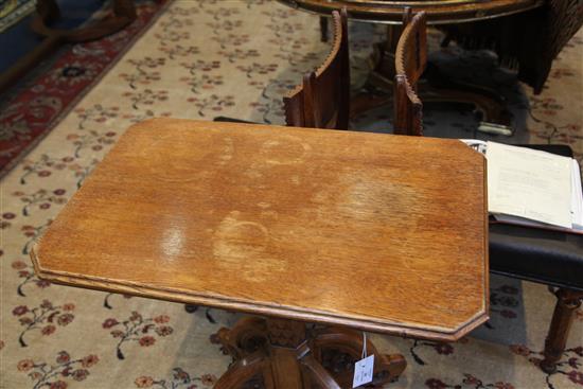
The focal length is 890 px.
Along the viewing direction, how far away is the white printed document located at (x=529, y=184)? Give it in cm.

The white printed document located at (x=529, y=184) sits about 215.9cm away.

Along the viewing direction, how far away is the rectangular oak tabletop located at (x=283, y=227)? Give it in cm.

The rectangular oak tabletop located at (x=283, y=227) sits about 175.3cm away.

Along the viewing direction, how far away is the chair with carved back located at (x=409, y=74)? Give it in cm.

The chair with carved back located at (x=409, y=74) sits about 218.2cm away.

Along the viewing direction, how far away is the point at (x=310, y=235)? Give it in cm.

The point at (x=310, y=235) sits about 173.2cm away.

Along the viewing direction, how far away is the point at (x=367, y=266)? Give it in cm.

The point at (x=367, y=266) sits about 166.5cm away.

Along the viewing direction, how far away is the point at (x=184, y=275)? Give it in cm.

The point at (x=184, y=275) sits about 167.8cm away.

